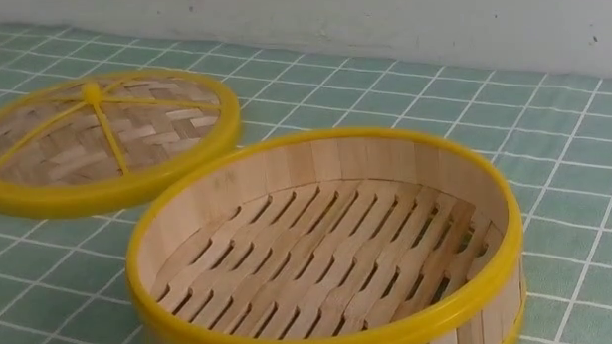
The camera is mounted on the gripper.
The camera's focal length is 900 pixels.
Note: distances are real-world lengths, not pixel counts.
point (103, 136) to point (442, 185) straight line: 30.6 centimetres
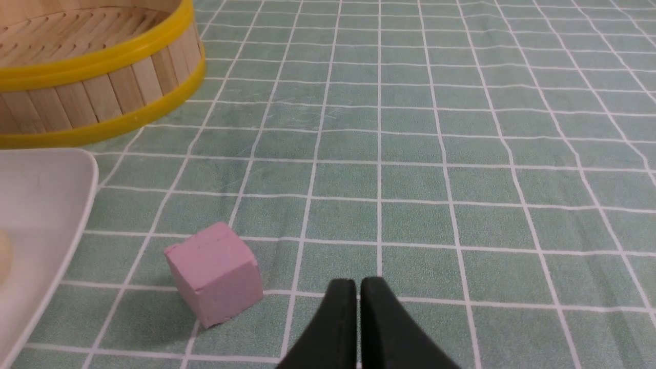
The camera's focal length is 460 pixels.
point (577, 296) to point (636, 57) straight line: 34.5 centimetres
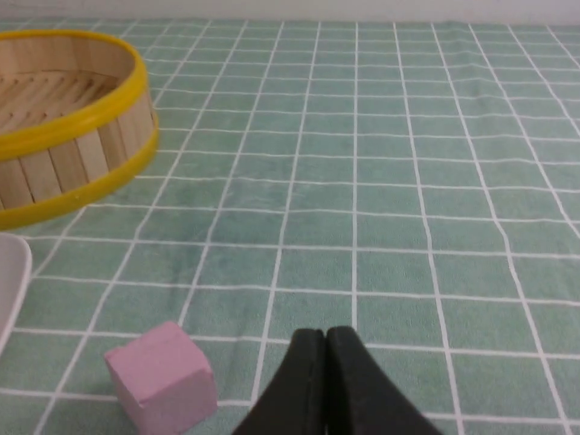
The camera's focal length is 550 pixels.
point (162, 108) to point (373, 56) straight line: 26.4 centimetres
